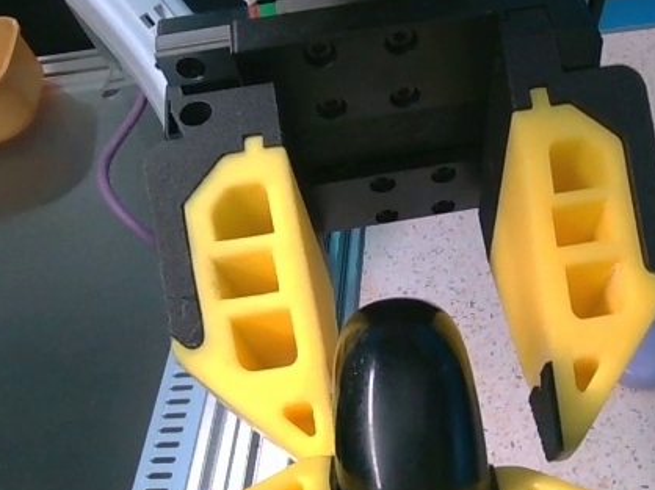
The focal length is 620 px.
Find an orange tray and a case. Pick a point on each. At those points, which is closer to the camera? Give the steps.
Orange tray: at (0, 100), depth ≈ 63.9 cm
Case: at (408, 420), depth ≈ 7.6 cm
Compare the depths: 7.6 < 63.9
Answer: case
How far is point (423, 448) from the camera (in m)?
0.075
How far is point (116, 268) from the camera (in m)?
0.546
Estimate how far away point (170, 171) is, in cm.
10.9
